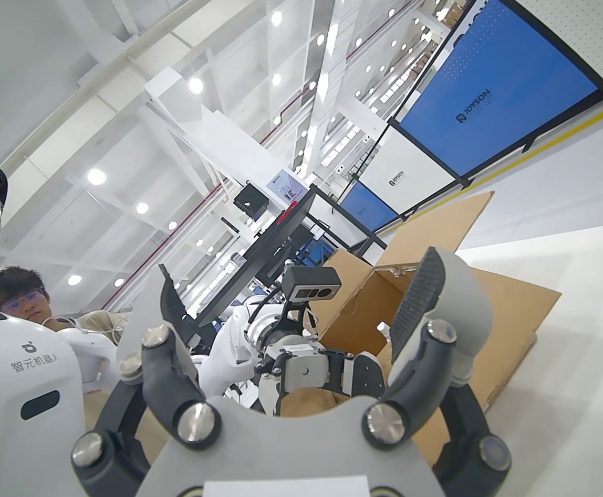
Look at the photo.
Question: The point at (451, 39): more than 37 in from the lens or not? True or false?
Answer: true

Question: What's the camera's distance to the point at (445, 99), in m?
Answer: 2.332 m

